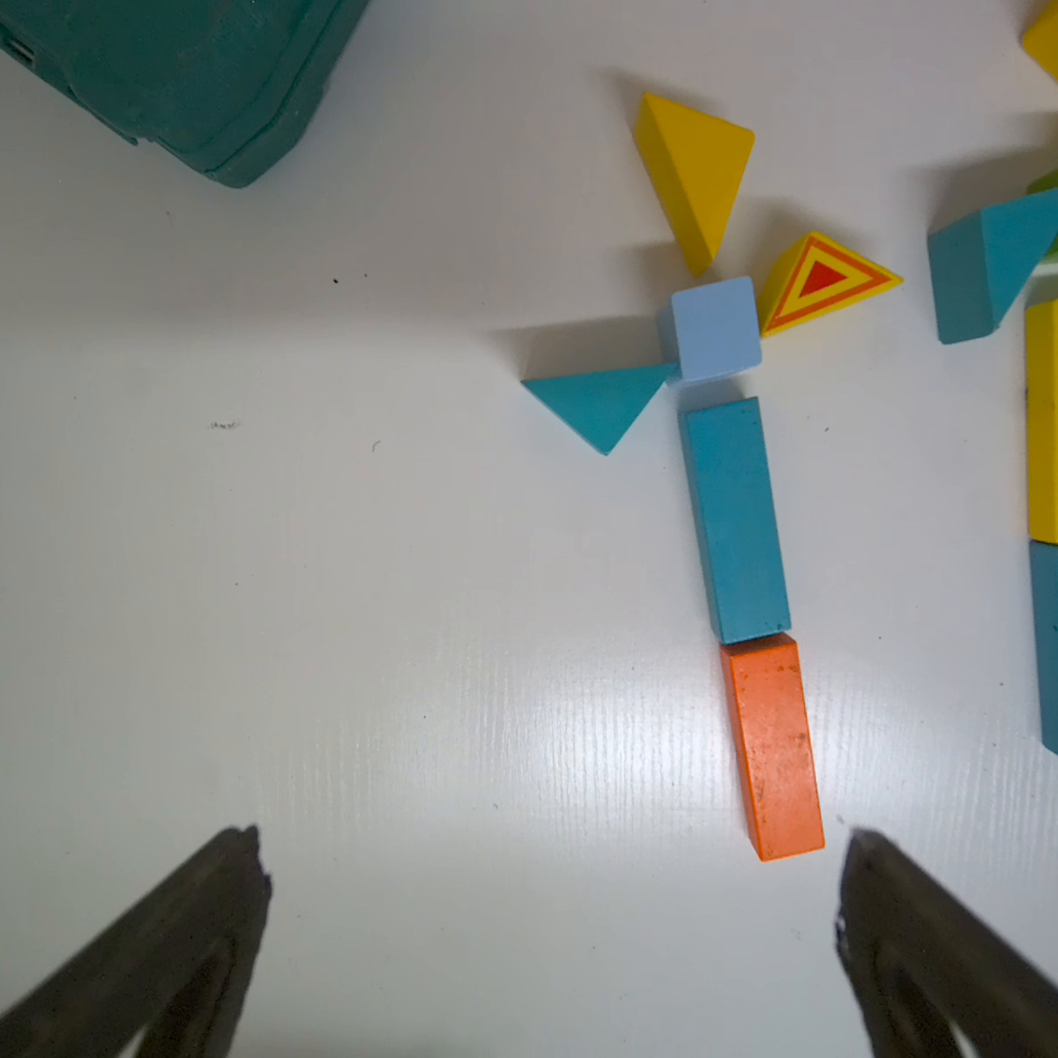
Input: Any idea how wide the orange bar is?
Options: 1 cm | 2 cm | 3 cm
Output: 3 cm
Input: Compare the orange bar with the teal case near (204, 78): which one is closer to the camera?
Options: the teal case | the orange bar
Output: the teal case
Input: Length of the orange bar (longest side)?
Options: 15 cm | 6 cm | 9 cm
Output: 9 cm
